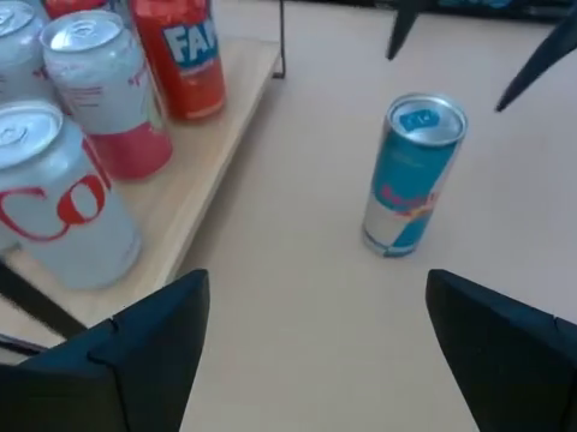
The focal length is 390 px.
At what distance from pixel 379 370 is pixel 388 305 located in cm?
5.6

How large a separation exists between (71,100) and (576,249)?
1.424 ft

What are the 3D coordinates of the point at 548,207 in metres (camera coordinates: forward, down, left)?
(0.383, -0.009, -0.255)

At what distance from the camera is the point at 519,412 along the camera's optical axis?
7.2 centimetres

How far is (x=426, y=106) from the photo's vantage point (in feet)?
0.861

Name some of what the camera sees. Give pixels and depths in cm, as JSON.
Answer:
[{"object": "can", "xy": [411, 178], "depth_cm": 26.7}, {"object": "shelf", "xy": [214, 156], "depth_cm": 36.3}]

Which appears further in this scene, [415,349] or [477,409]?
[415,349]

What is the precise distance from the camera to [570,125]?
0.457m

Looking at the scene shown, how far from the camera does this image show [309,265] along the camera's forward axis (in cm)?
35.0

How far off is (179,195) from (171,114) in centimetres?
9.1

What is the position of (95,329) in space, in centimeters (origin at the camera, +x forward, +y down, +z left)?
(6.9, 2.1, 3.5)

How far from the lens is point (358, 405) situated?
274 millimetres

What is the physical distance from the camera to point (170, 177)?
34.5 centimetres

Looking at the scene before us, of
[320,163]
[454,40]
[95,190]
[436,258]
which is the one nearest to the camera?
[95,190]

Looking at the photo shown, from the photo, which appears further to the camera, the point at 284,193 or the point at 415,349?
the point at 284,193

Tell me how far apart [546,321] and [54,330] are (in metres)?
0.192

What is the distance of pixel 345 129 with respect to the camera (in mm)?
457

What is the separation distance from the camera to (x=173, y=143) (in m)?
0.370
